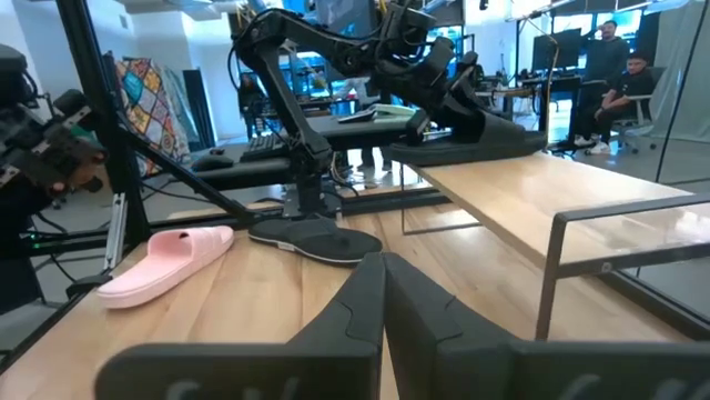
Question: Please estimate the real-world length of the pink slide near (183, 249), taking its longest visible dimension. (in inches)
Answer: 7.9 in

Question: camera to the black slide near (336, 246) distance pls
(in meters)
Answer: 0.581 m

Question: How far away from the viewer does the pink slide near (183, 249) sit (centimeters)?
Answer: 59.2 cm

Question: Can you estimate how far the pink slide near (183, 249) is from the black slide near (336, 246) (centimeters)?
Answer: 25.2 cm

